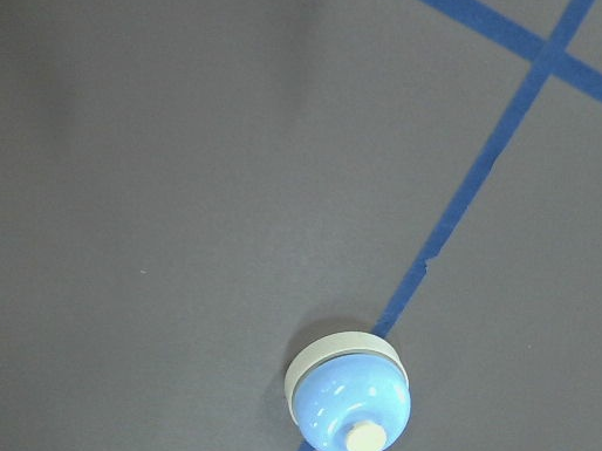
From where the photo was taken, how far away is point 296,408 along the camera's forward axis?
27.7 cm

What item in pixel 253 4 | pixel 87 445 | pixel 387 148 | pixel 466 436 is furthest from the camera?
pixel 466 436

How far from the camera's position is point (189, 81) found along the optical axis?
0.709 ft

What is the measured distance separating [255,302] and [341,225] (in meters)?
0.057

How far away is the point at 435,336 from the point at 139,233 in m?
0.162

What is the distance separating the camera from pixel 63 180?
226 mm

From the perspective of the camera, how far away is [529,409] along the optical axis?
32.5 centimetres

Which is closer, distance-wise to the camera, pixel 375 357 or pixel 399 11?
pixel 399 11

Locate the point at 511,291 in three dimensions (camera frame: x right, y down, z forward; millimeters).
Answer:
(109, 34, 286)

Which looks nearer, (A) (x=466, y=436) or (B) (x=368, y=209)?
(B) (x=368, y=209)

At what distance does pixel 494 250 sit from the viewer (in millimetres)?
273

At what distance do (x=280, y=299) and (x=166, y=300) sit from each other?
0.055m

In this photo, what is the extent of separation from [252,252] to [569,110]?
0.510ft

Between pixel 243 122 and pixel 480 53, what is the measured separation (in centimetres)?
10.2

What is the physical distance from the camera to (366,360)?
0.887 ft

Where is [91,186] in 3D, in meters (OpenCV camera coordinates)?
(-0.089, -0.016, 0.228)

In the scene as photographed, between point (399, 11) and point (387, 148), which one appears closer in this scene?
point (399, 11)

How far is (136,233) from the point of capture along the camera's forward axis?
0.790 feet

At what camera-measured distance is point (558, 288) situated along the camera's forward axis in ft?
0.948

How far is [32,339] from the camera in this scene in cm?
25.5

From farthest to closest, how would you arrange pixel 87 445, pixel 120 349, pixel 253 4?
pixel 87 445
pixel 120 349
pixel 253 4

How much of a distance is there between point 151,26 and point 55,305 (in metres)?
0.134

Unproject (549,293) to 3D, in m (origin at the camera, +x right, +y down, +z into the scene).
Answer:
(0.130, 0.036, 0.289)
